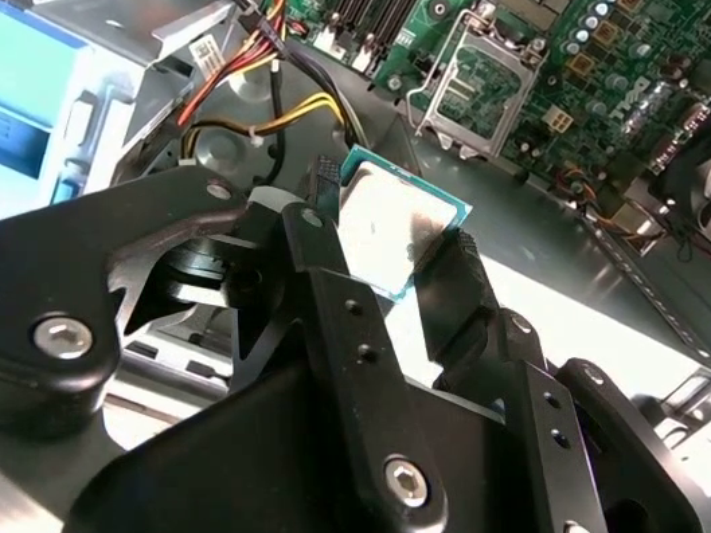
Input: What's the distance to the green motherboard at (575, 20) from the camera position? No need to be exact.
Output: 11 inches
Input: Depth order question: does the cpu at (394, 222) come after the surface at (660, 218) going away from the camera? Return a boolean.
Output: false
Input: How far is the surface at (648, 265) from me, looking through this camera? No need to be exact.
Output: 12 inches
Input: what is distance of the surface at (101, 44) to the camera
No need to be exact.
Output: 6 inches
Input: How much distance separates the camera from the surface at (399, 69)? No need to be exact.
Output: 11 inches
Input: For the log: distance between the cpu at (394, 222) and the green motherboard at (575, 20)? No need to be exact.
Output: 8 inches
Input: In three-dimensional space, how far apart are the surface at (101, 44) and the surface at (399, 69)? No need to be exact.
Output: 7 inches
Input: which one is more distant the surface at (186, 446) or the surface at (467, 66)
Output: the surface at (467, 66)
